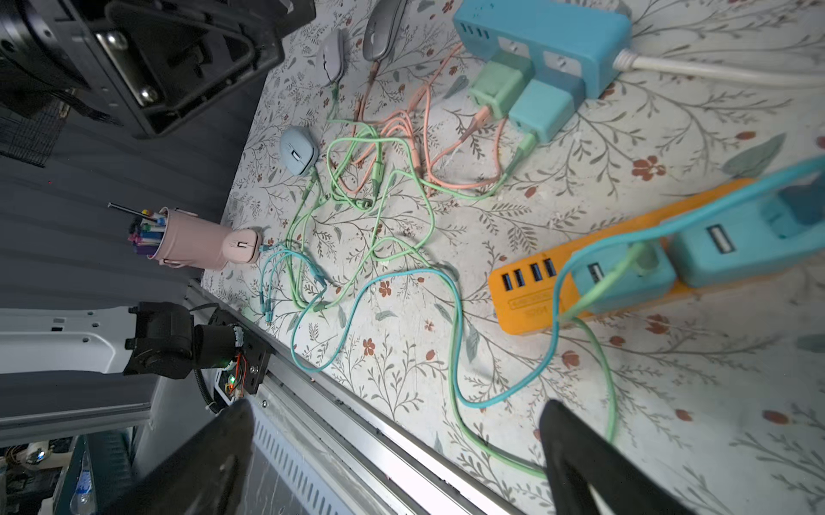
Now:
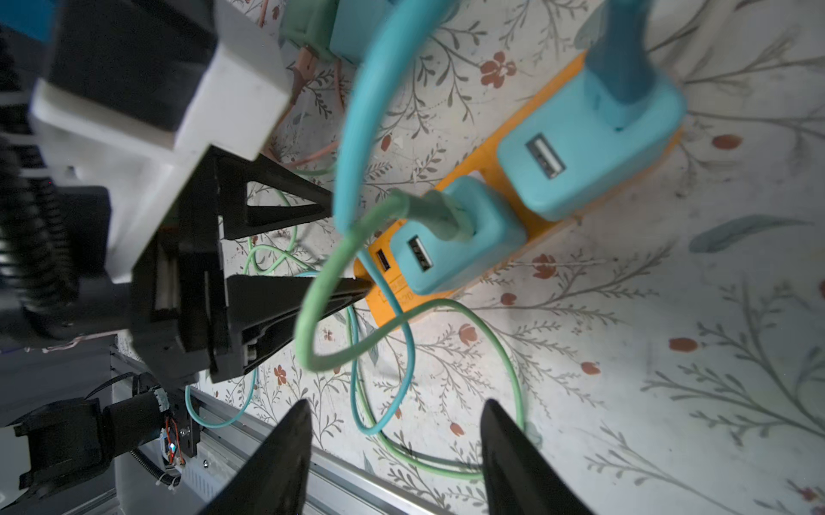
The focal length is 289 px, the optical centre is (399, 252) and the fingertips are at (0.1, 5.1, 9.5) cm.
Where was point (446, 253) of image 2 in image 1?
[625, 279]
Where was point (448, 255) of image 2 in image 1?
[627, 281]
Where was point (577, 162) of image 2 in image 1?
[745, 248]
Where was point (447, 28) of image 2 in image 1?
[610, 126]
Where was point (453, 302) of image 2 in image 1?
[564, 330]
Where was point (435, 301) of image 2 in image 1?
[553, 324]
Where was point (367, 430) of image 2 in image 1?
[447, 415]
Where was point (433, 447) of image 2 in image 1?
[511, 445]
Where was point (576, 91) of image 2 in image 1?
[754, 206]
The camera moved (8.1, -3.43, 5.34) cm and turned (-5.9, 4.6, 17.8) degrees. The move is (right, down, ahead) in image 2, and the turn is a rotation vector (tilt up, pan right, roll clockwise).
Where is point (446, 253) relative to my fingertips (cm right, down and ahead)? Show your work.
Same point in image 1: (625, 279)
Lens distortion: small
Without the rotation = (625, 279) rotated by (5.9, -4.6, -17.8) degrees = (585, 186)
Disparity in x = 585 - 446 = 139 px
Pixels from centre = 585 - 399 = 186 px
Depth = (focal length × move right - pixels from centre × move ahead) / disparity = (289 × 8.1 - 186 × 5.34) / 139 = (2340.9 - 993.24) / 139 = 1347.66 / 139 = 9.7 cm
Right of the camera = (x - centre x) × depth / focal length = (446 - 399) × 9.7 / 289 = 1.6 cm
Down from the camera = (y - centre y) × depth / focal length = (253 - 252) × 9.7 / 289 = 0.0 cm
From the fingertips = (right, down, depth) - fingertips = (1.6, 0.0, 9.7) - (0.1, 5.1, 9.5) = (1.5, -5.1, 0.2) cm
Would the fingertips close on that exact spot? no
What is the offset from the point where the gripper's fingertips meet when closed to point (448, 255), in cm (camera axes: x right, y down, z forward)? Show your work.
Same point in image 1: (627, 281)
Lens distortion: small
Without the rotation = (627, 281) rotated by (5.9, -4.6, -17.8) degrees = (587, 187)
Disparity in x = 587 - 448 = 139 px
Pixels from centre = 587 - 399 = 188 px
Depth = (focal length × move right - pixels from centre × move ahead) / disparity = (289 × 8.1 - 188 × 5.34) / 139 = (2340.9 - 1003.92) / 139 = 1336.98 / 139 = 9.6 cm
Right of the camera = (x - centre x) × depth / focal length = (448 - 399) × 9.6 / 289 = 1.6 cm
Down from the camera = (y - centre y) × depth / focal length = (255 - 252) × 9.6 / 289 = 0.1 cm
From the fingertips = (right, down, depth) - fingertips = (1.6, 0.1, 9.6) - (0.1, 5.1, 9.5) = (1.5, -5.0, 0.1) cm
Would the fingertips close on that exact spot? no
